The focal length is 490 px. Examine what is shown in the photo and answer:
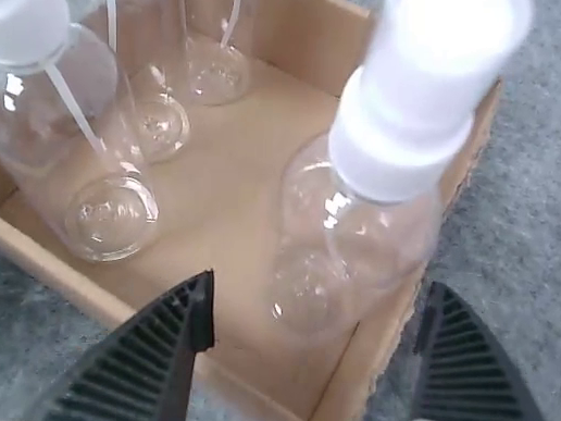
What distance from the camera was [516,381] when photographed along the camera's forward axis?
3.60 inches

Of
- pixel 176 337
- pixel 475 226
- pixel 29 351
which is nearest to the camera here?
pixel 176 337

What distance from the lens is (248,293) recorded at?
0.662ft

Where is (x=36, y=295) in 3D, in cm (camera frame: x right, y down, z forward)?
(-9.6, 3.3, 19.1)

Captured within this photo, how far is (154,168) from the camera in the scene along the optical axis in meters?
0.219

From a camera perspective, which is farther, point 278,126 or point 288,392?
point 278,126

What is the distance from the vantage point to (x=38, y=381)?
17.9cm

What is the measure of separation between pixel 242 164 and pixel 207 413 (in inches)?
4.12

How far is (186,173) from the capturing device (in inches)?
8.66

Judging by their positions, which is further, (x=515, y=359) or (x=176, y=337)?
(x=515, y=359)

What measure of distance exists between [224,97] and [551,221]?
0.541 feet

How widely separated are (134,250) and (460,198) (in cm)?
15.0

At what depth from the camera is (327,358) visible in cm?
19.4

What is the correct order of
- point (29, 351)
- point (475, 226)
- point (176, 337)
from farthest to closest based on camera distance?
point (475, 226) → point (29, 351) → point (176, 337)

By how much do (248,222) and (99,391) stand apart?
0.425 ft

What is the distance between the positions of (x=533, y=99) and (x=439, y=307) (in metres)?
0.195

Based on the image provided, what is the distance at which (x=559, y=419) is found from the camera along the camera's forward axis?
0.197m

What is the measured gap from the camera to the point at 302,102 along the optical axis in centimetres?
24.2

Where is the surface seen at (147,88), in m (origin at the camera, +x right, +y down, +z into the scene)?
(-0.064, -0.059, 0.233)

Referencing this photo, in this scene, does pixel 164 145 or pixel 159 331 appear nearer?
pixel 159 331

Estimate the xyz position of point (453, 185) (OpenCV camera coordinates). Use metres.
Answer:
(0.063, -0.009, 0.181)

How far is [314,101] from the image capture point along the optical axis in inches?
9.56

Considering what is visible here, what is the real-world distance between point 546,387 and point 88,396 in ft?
0.606
